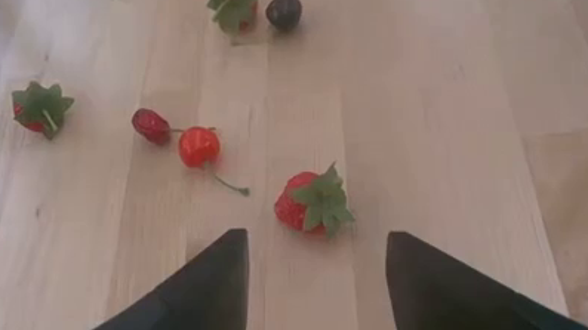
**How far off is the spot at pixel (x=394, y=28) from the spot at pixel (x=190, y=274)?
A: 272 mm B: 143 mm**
A

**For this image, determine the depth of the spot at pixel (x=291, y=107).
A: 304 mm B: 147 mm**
A

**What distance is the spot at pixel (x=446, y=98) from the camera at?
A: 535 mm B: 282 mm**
B

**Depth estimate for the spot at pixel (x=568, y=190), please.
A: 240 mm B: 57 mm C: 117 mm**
A

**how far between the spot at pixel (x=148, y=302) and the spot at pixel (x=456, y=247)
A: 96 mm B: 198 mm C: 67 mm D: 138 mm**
B

